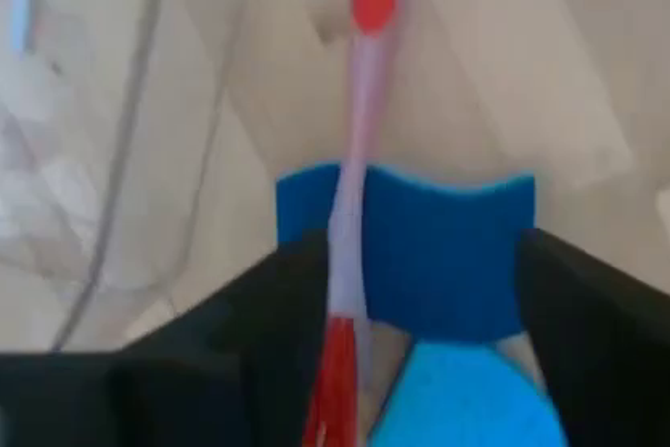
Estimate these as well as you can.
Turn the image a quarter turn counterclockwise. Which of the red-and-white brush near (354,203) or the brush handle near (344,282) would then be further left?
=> the red-and-white brush
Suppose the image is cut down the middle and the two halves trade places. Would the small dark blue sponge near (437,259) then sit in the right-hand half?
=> no
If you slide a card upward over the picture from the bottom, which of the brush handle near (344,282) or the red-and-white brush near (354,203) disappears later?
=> the red-and-white brush
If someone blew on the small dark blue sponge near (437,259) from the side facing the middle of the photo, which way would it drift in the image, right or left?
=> right
